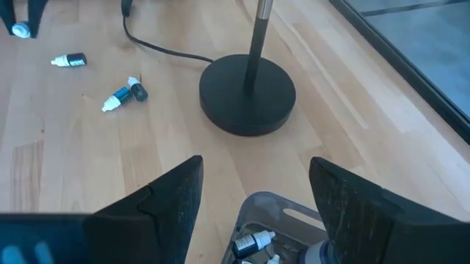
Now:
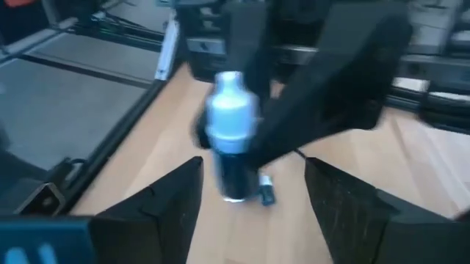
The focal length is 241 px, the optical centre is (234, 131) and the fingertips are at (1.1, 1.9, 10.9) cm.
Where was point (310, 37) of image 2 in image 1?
out of view
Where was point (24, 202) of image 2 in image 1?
out of view
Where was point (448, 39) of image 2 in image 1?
out of view
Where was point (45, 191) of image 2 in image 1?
out of view
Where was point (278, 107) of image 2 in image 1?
out of view
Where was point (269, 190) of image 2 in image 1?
[137, 87]
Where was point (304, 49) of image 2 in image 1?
out of view
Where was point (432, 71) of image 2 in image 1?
out of view
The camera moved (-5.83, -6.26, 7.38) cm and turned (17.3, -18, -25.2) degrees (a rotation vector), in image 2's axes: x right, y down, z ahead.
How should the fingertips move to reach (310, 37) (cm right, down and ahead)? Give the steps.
Match in image 1: out of view, so can't triangulate
Depth by eye ≈ 12.0 cm
Right of the camera = (x - centre x) · depth / focal length = (310 - 234) · 12.0 / 241 = 3.8 cm
Down from the camera = (y - centre y) · depth / focal length = (37 - 131) · 12.0 / 241 = -4.7 cm
From the fingertips = (right, down, depth) - fingertips = (3.8, -4.7, 12.0) - (1.1, 1.9, 10.9) = (2.7, -6.6, 1.1) cm
Would the fingertips close on that exact spot? no
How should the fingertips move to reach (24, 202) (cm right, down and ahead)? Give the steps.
Match in image 1: out of view, so can't triangulate
Depth by eye ≈ 22.4 cm
Right of the camera ≈ -19.7 cm
Down from the camera ≈ 6.7 cm
From the fingertips = (right, down, depth) - fingertips = (-19.7, 6.7, 22.4) - (1.1, 1.9, 10.9) = (-20.8, 4.8, 11.5) cm
Would the fingertips close on that exact spot? no
